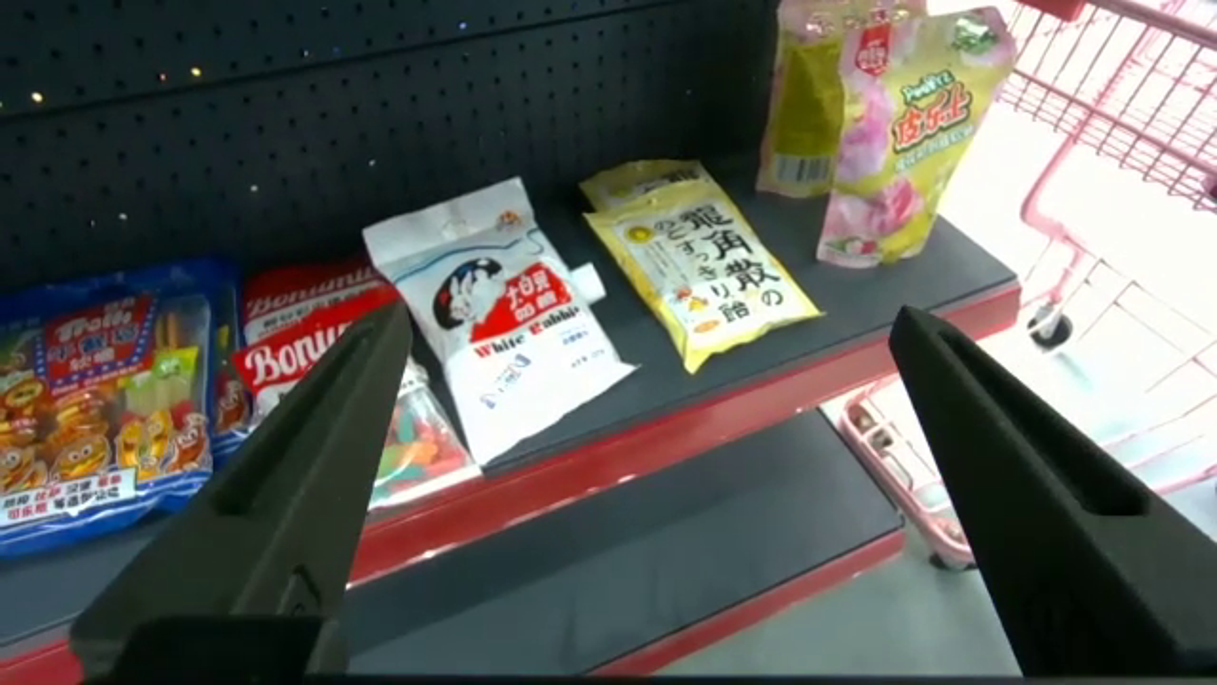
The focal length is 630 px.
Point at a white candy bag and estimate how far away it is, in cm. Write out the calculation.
Location: (470, 263)
Edges: (430, 343), (564, 263)
Size in the image = sqrt((564 - 430)^2 + (343 - 263)^2) = 156 px
Real size: about 12.3 cm
Distance = focal length * real size / size in the image = 630 * 12.3 / 156 = 49.7 cm
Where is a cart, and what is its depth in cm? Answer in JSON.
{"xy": [1113, 78], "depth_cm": 49.5}
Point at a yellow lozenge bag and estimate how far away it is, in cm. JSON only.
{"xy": [708, 276], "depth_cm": 52.2}
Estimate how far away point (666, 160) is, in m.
0.660
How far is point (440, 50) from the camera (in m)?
0.500
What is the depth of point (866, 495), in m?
0.846
